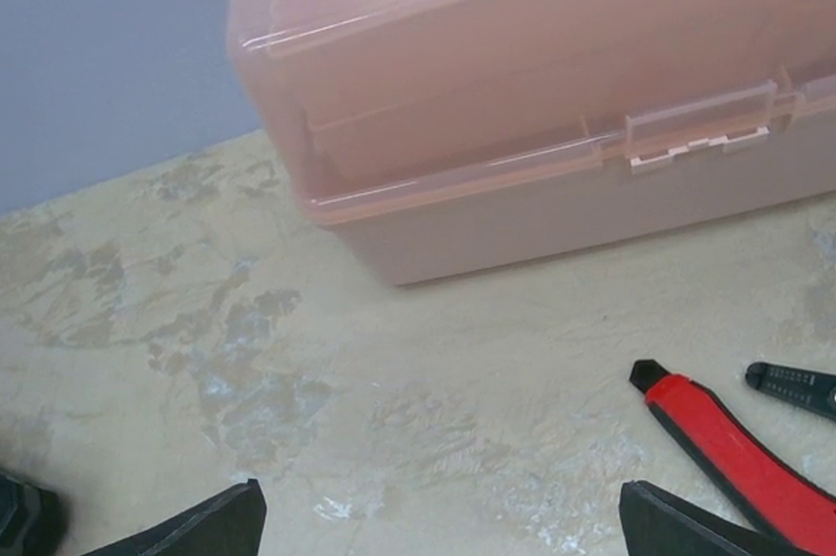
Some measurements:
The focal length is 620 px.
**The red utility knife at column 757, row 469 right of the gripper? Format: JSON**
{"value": true}

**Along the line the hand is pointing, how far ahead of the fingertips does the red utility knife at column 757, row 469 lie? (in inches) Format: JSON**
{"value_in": 4}

